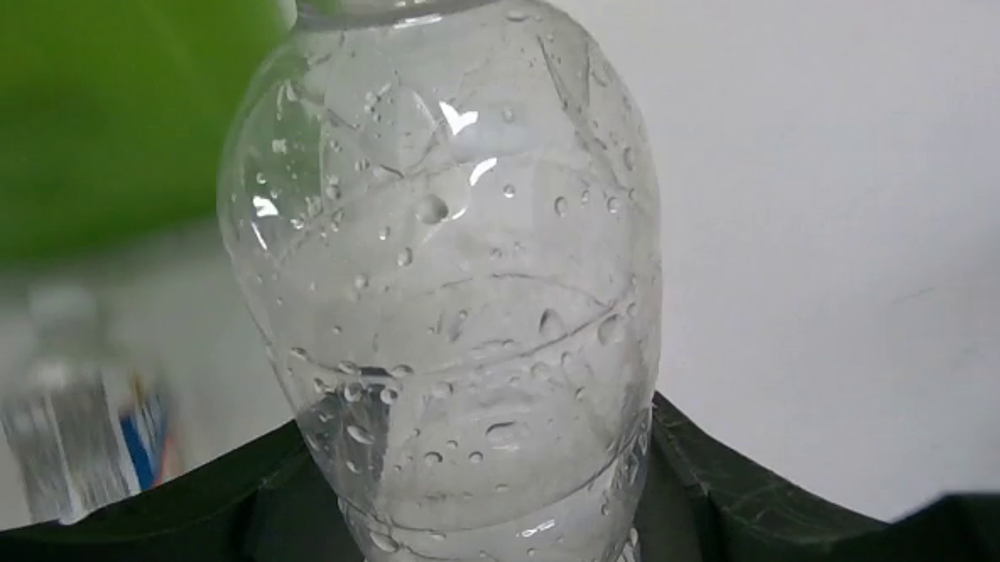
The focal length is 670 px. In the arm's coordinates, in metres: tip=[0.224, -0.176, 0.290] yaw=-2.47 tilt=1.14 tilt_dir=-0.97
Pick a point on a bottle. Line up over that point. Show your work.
Bottle: at (85, 407)
Where the gripper would land: (454, 456)
Offset right in the image ≈ -0.190 m
Offset up in the image ≈ 0.018 m
Image right, in the arm's axes = (cos(yaw), sin(yaw)) = (cos(-2.47), sin(-2.47)) = (-0.783, -0.622)
Image up, in the arm's axes = (-sin(yaw), cos(yaw)) = (0.622, -0.783)
Move = offset right · image right + offset up · image up = -0.190 · (-0.783, -0.622) + 0.018 · (0.622, -0.783) = (0.160, 0.104) m
Goal = tip + move = (0.224, -0.176) + (0.160, 0.104) = (0.384, -0.072) m
Distance to move = √(0.160² + 0.104²) = 0.191 m
Already lined up (within 0.02 m)? 0.191 ≥ 0.02, so no
